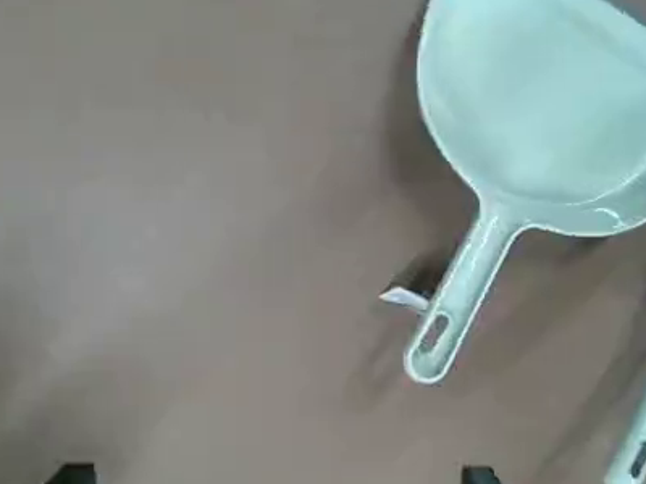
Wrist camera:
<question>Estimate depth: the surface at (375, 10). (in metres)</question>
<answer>About 0.444 metres.</answer>
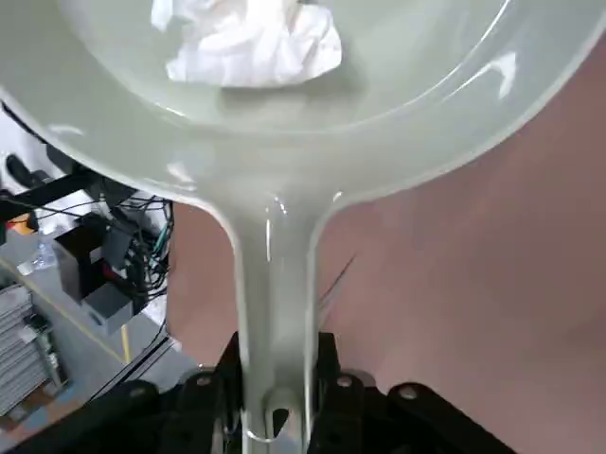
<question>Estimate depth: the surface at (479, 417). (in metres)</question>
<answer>About 0.612 metres.</answer>
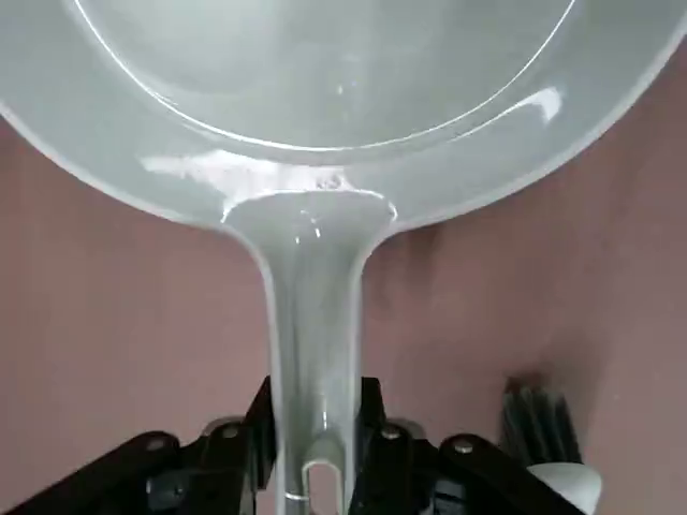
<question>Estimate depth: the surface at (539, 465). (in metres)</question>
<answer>About 0.207 metres.</answer>
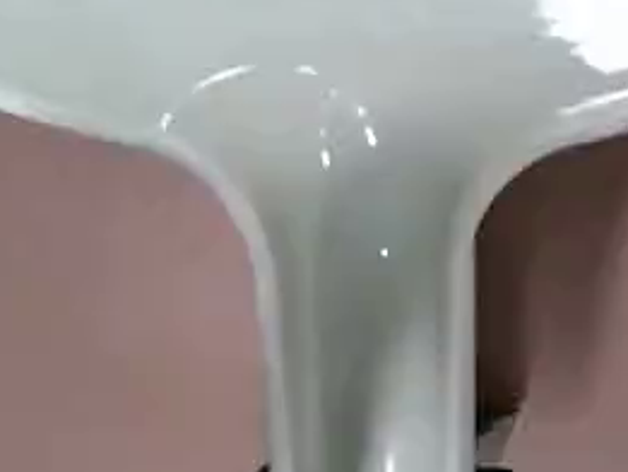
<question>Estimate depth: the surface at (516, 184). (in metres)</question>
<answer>About 0.184 metres.</answer>
